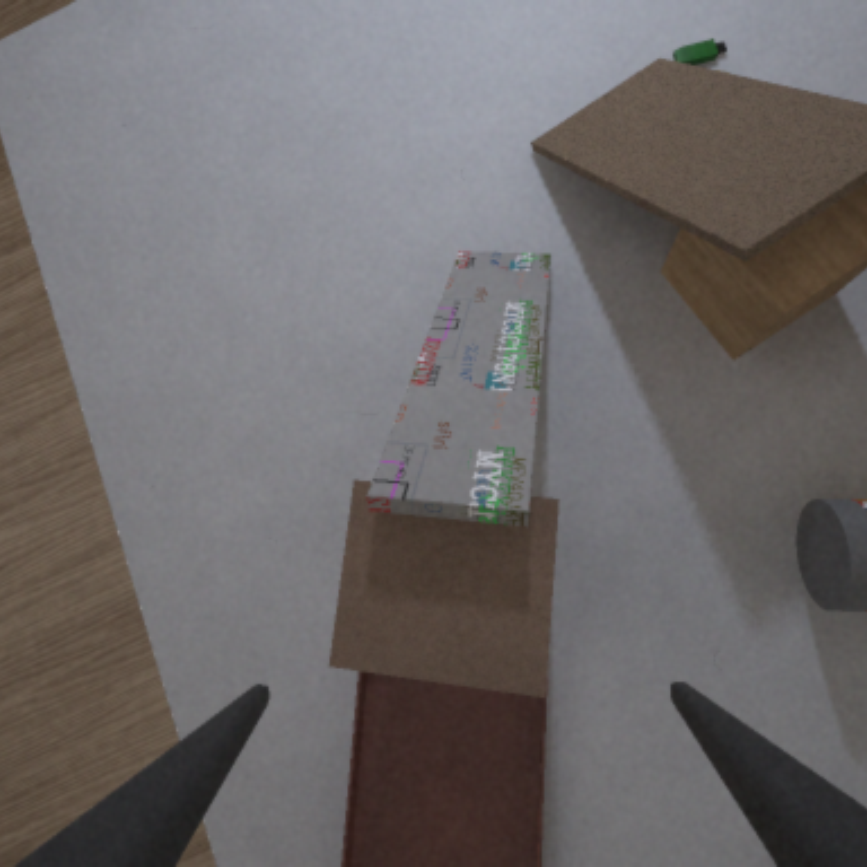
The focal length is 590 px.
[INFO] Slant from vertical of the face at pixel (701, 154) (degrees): 59 degrees
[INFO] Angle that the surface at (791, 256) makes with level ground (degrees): 0 degrees
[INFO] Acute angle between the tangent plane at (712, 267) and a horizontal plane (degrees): 90 degrees
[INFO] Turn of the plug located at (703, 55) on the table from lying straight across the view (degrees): 10 degrees
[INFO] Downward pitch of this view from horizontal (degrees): 75 degrees
